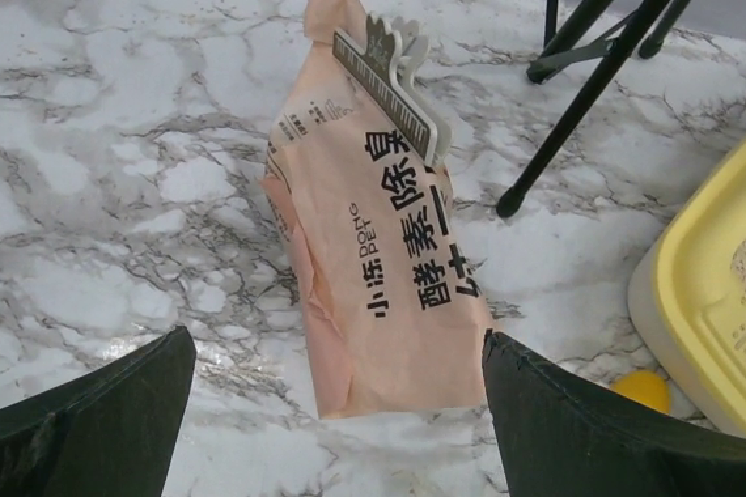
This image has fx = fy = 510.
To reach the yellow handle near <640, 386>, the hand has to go right.
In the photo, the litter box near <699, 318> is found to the right of the gripper.
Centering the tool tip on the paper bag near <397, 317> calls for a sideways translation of 2.7 cm to the right.
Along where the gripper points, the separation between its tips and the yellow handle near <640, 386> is 12.2 cm.
